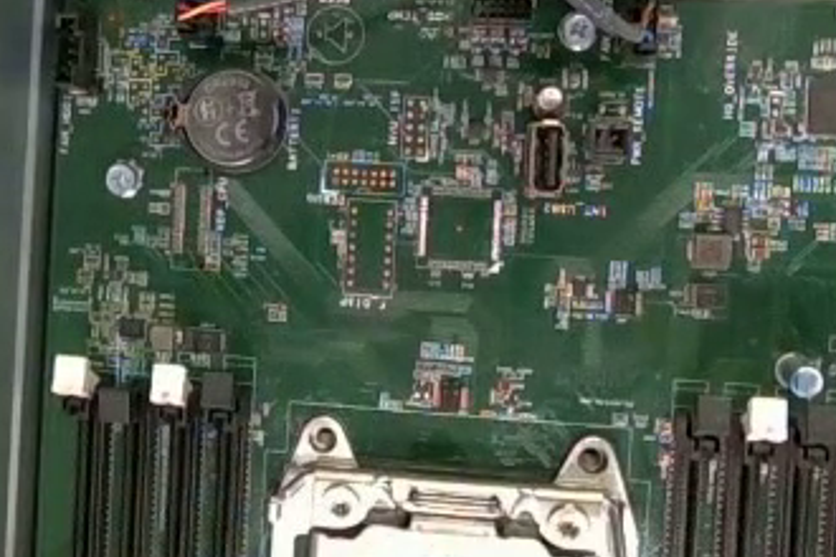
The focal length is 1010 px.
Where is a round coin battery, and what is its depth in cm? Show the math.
Pixel: (221, 115)
Endpoints: (200, 77), (272, 159)
Size in the image = √((272 - 200)² + (159 - 77)²) = 109 px
True size ≈ 2.3 cm
Depth = focal length · true size / size in the image = 1010 · 2.3 / 109 = 21.3 cm
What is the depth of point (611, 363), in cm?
20.6
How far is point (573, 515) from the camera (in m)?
0.20
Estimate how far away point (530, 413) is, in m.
0.21
